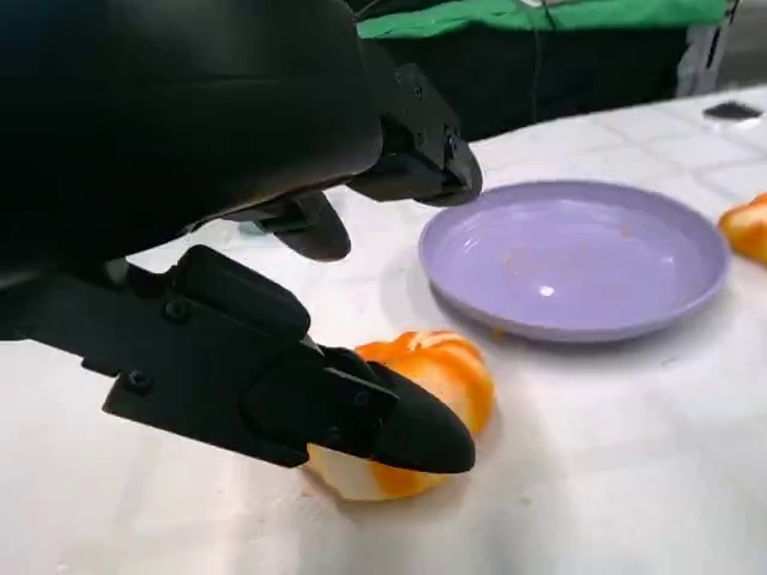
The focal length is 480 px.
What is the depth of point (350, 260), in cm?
39.3
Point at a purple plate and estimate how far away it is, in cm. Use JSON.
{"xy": [547, 260], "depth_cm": 35.1}
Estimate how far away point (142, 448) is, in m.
0.251
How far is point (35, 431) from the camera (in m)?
0.269
